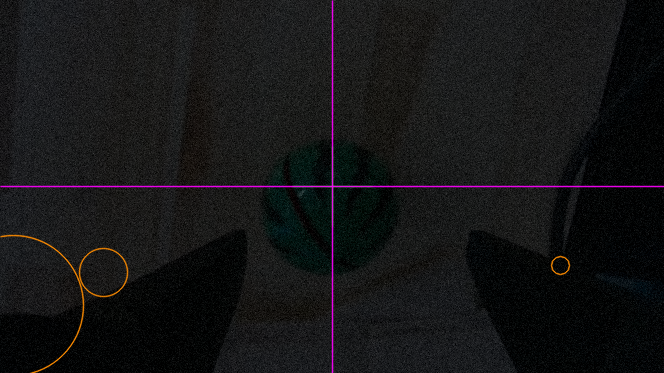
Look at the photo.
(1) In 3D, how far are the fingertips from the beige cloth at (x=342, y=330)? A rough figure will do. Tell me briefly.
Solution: About 11cm straight-line.
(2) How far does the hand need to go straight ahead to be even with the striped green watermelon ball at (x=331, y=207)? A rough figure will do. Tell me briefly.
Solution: Still 2cm.
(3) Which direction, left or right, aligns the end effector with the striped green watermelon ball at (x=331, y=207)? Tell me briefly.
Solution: left
